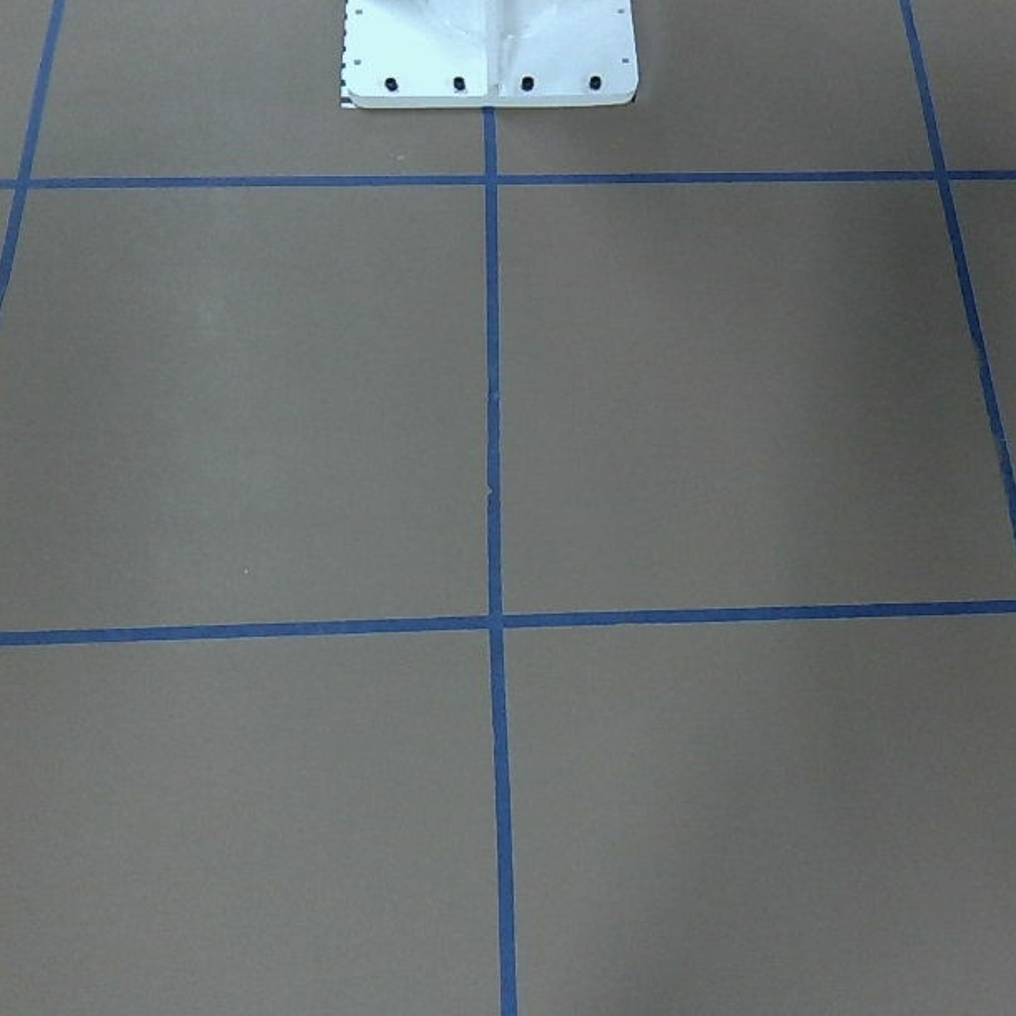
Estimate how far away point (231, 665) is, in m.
0.810
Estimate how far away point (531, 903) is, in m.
0.753
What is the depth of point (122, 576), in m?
0.836
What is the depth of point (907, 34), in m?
1.086
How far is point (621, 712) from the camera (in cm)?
81.1
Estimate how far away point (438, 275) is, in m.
0.957
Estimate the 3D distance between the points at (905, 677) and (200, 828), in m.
0.501
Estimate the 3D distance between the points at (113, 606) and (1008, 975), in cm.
66.0
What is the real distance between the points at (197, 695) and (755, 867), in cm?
40.3
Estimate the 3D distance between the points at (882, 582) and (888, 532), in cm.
4.4
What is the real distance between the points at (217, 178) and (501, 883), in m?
0.623
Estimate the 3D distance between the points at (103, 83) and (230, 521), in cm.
44.6
